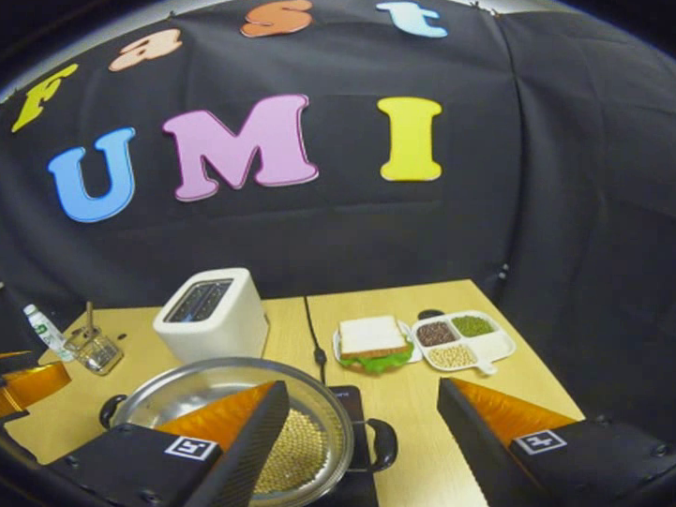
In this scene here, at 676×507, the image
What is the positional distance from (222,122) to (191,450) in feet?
2.172

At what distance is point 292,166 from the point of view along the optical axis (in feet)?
1.970

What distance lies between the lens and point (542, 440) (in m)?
0.050

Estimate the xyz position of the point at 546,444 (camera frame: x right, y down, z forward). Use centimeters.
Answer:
(6.6, 6.6, 4.8)

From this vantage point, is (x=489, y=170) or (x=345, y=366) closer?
(x=345, y=366)

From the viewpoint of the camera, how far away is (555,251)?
0.627m

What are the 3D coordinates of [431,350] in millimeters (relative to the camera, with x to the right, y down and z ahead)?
(148, 172, 408)

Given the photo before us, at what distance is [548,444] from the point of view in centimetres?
4.7

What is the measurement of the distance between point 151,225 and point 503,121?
3.208 feet

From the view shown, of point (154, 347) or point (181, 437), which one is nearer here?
point (181, 437)

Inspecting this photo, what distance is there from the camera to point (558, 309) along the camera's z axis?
2.083 feet

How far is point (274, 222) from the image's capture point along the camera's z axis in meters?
0.661

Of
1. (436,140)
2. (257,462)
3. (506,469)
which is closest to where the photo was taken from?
(506,469)

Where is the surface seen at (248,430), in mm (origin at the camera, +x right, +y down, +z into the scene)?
(-37, 76, 84)

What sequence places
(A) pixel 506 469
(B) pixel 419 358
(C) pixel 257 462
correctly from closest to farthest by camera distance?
(A) pixel 506 469 < (C) pixel 257 462 < (B) pixel 419 358

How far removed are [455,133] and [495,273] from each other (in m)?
0.509

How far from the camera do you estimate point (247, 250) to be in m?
0.689

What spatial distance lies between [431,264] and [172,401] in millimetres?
709

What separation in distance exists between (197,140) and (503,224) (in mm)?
842

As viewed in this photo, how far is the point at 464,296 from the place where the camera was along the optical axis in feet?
1.880

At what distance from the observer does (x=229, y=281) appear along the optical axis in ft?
1.477

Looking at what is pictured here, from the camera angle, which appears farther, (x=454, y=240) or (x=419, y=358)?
(x=454, y=240)

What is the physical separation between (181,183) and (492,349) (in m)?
0.765
